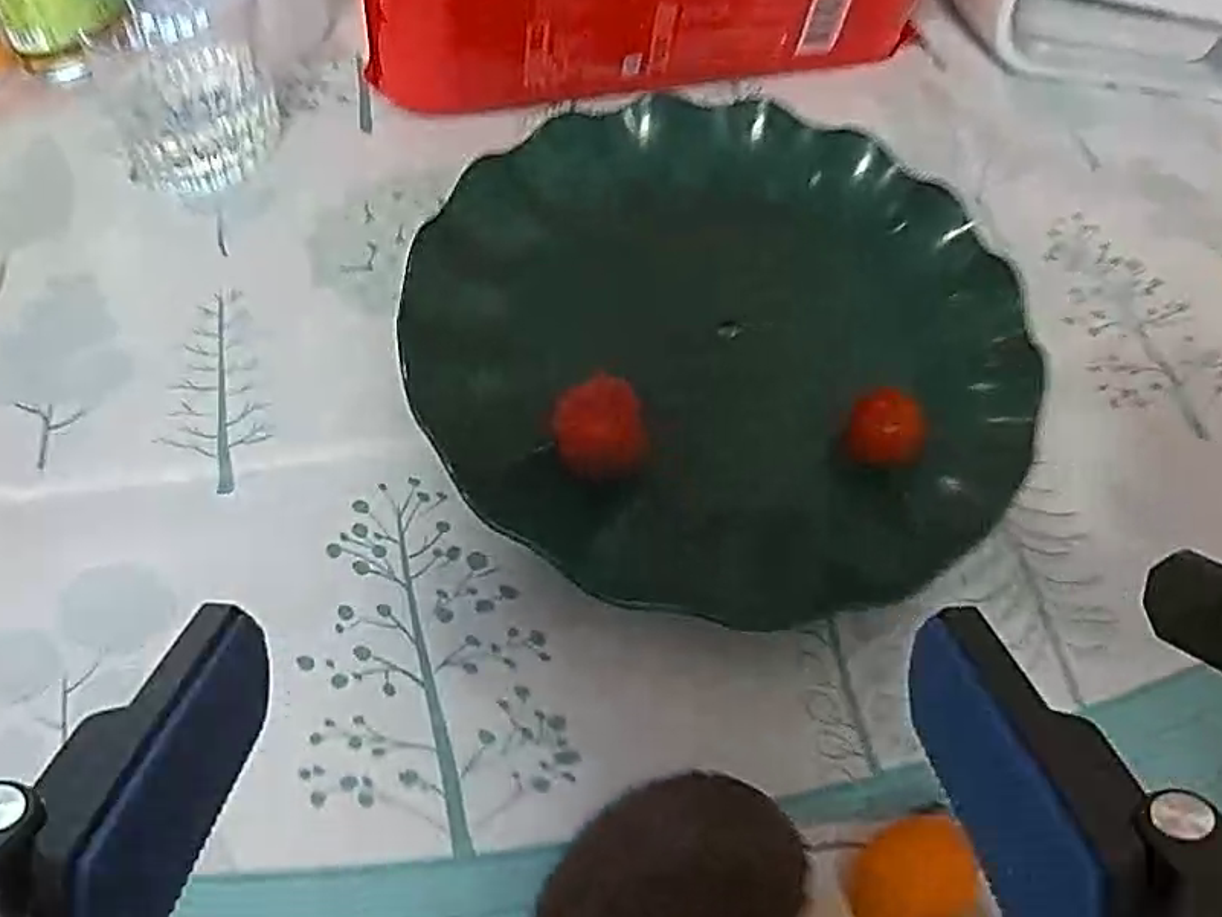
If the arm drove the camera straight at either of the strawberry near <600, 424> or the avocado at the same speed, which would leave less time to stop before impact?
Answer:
the avocado
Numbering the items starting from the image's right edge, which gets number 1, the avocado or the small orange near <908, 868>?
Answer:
the small orange
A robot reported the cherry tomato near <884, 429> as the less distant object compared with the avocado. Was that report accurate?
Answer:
no
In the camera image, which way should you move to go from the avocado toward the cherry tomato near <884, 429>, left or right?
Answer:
right
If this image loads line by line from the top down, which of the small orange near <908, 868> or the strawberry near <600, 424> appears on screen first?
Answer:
the strawberry
